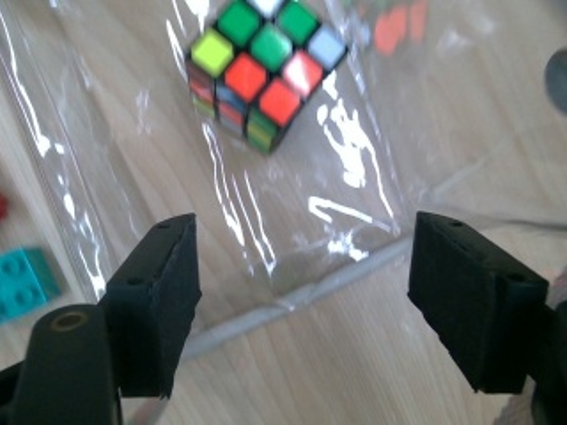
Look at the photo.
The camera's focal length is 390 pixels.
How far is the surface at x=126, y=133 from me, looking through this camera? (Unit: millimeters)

Maybe 216 mm.

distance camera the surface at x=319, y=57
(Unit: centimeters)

About 17.9 cm from the camera.

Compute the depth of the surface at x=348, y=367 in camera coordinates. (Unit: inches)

9.4 in, roughly.

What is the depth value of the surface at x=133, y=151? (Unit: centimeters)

Close to 21.7 cm.

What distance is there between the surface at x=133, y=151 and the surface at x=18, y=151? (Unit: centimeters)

approx 6.0 cm

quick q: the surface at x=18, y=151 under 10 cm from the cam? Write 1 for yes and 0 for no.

0

